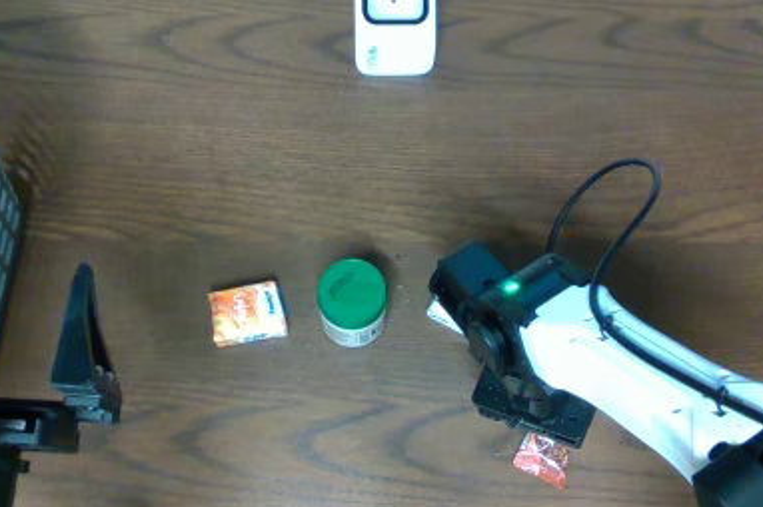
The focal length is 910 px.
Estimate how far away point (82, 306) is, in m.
0.48
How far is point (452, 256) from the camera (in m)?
0.72
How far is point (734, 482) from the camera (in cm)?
44.3
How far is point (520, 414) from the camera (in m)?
0.78
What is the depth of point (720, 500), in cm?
44.0
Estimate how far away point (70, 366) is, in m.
0.46
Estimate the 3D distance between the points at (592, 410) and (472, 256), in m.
0.17
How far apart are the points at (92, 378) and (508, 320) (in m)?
0.28
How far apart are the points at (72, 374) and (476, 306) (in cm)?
30.1
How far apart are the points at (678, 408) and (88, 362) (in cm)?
31.4
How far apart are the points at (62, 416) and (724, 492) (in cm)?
34.3
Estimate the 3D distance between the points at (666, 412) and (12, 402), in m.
0.36
